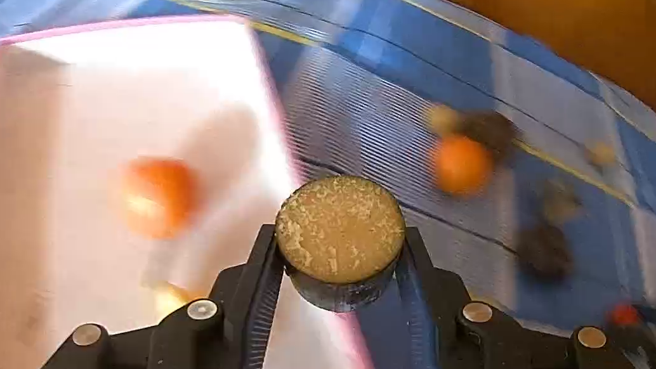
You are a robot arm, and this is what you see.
Prompt: Does the dark cut cylinder come in narrower than 2 centimeters?
a. Yes
b. No
Response: b. No

Prompt: Does the pink-edged tray at (42, 257) appear to the left or to the right of the dark cut cylinder in the frame?
a. left
b. right
Response: a. left

